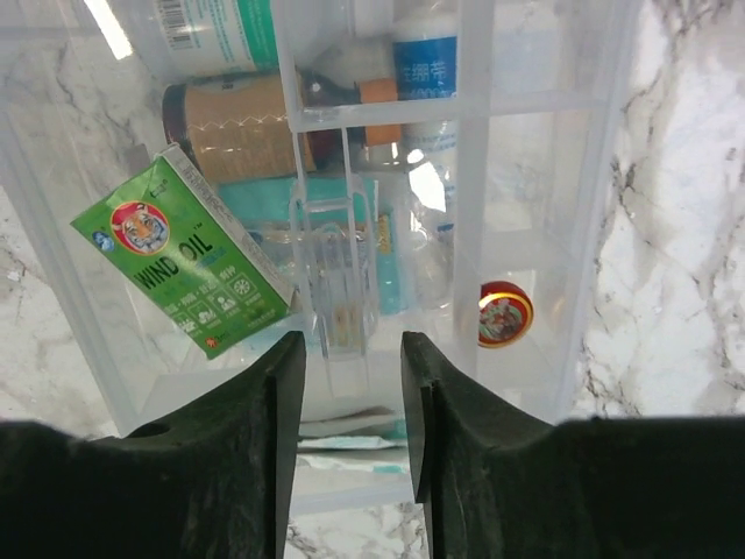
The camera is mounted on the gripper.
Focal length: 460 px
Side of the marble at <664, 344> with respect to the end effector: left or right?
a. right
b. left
a.
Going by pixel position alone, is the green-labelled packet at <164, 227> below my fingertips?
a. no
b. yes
a.
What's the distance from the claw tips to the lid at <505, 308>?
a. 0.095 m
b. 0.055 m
b.
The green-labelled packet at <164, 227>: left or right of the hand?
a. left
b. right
a.
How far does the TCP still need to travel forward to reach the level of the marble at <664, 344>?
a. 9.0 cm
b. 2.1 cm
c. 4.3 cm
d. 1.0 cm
a.
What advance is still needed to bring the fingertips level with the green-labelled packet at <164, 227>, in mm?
9 mm
